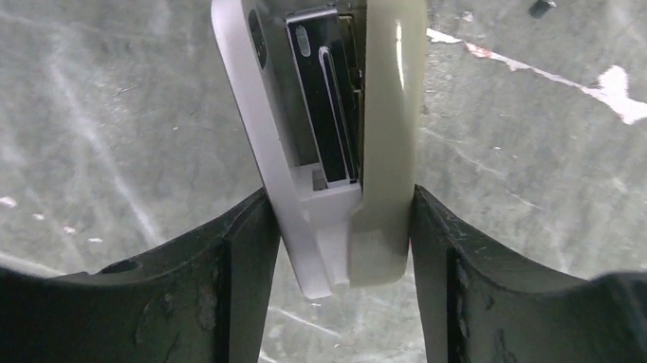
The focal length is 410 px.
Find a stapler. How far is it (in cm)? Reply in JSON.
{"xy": [341, 197], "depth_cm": 12.4}
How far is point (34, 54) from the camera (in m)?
0.121
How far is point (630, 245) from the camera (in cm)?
19.1
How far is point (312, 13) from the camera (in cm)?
10.9
